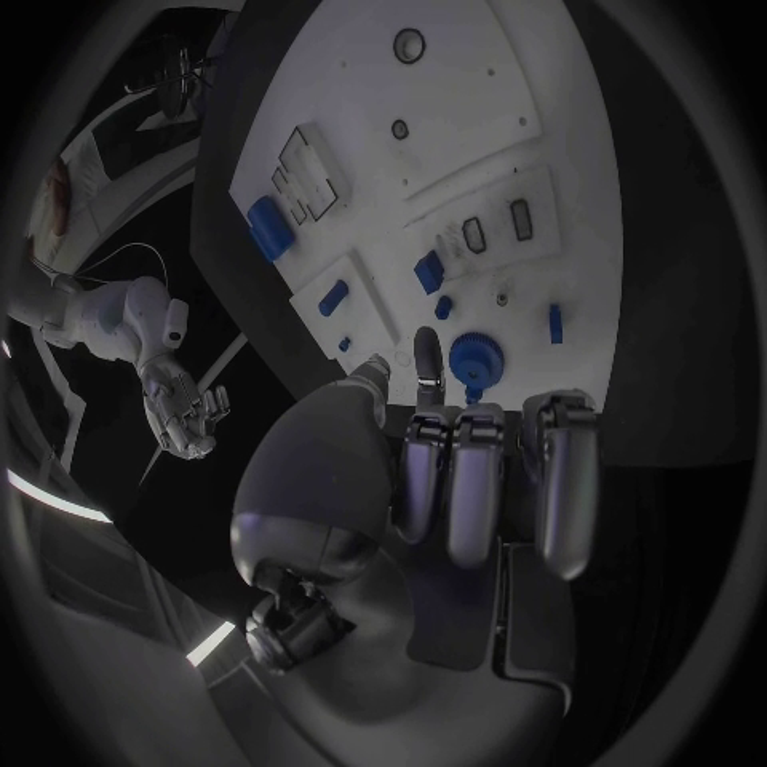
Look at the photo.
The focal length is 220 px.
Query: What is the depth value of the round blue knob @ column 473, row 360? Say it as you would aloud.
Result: twenty-one centimetres
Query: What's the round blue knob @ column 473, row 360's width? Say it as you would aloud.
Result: six centimetres
